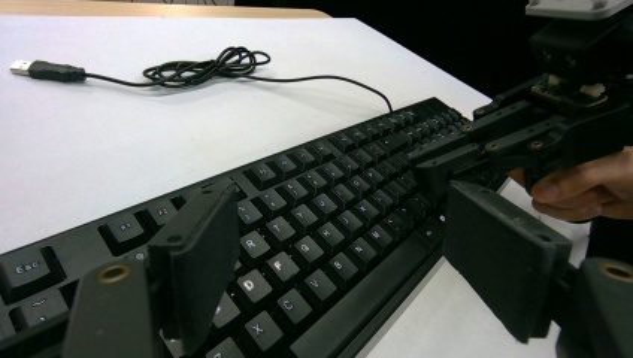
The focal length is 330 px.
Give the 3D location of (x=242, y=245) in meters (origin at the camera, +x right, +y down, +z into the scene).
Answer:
(-0.038, 0.034, 0.168)

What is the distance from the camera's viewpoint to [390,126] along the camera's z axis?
12.25 inches

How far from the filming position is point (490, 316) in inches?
8.26

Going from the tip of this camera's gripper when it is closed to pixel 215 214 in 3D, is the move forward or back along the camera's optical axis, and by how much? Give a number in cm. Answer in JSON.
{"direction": "back", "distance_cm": 2.9}

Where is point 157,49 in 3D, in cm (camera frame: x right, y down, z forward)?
(-16.3, -13.3, 33.1)

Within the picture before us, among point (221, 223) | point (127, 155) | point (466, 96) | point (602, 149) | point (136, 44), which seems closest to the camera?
point (221, 223)

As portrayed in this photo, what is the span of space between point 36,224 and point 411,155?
22.3 centimetres

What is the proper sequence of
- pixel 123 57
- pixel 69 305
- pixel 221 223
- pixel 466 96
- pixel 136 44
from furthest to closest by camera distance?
1. pixel 466 96
2. pixel 136 44
3. pixel 123 57
4. pixel 69 305
5. pixel 221 223

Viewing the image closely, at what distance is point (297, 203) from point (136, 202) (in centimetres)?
9.7

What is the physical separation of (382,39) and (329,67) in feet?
0.76

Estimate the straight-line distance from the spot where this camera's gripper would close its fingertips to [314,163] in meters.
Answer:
0.13

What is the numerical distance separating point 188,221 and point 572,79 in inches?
9.50

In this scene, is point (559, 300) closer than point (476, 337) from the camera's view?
Yes

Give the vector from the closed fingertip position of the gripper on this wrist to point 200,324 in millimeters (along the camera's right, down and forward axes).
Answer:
(-37, 27, -36)

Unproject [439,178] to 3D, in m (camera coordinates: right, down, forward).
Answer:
(0.080, -0.001, 0.209)

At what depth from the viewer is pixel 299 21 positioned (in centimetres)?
52.8

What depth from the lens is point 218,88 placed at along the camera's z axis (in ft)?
1.02

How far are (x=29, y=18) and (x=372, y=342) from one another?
15.84 inches

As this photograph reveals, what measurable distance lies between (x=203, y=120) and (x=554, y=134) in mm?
248

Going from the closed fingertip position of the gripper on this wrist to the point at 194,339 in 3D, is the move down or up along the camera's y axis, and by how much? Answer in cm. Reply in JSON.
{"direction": "down", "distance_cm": 3.0}

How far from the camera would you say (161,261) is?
6.9cm

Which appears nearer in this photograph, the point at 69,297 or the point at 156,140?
the point at 69,297

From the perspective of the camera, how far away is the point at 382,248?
0.20 m

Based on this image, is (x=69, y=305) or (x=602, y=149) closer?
(x=69, y=305)

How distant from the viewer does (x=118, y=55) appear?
302 mm

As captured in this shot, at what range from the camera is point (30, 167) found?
0.19m

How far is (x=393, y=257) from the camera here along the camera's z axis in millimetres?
197
